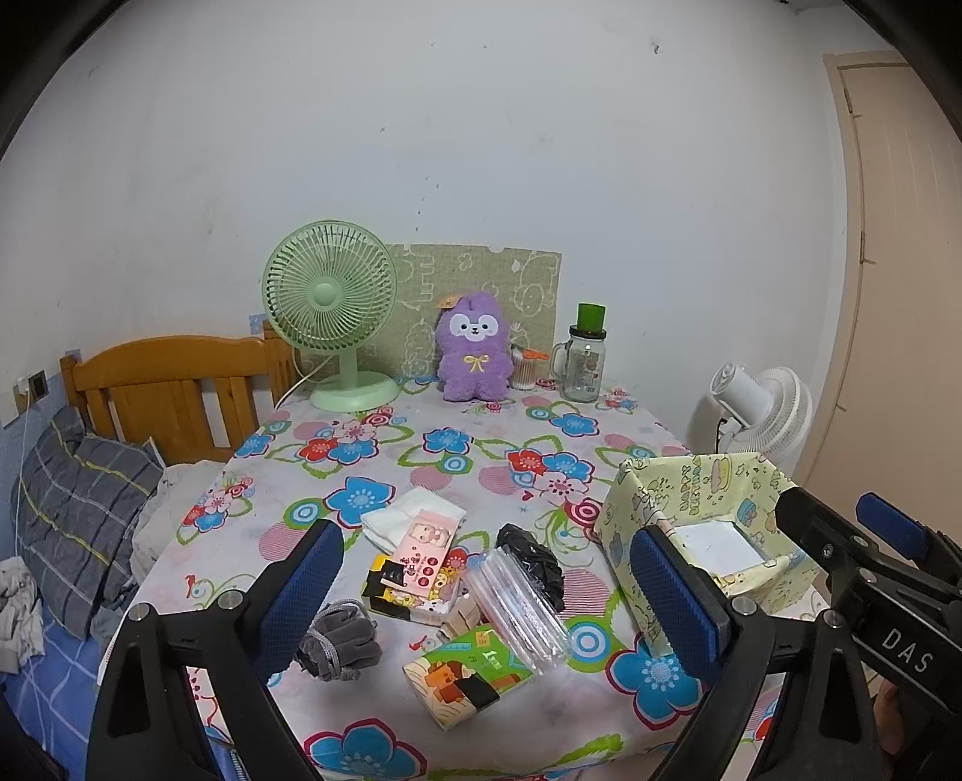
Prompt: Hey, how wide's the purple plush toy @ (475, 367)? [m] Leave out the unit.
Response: 0.124

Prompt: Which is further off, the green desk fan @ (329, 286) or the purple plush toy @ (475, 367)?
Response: purple plush toy

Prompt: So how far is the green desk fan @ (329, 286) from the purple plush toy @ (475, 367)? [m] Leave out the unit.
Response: 0.293

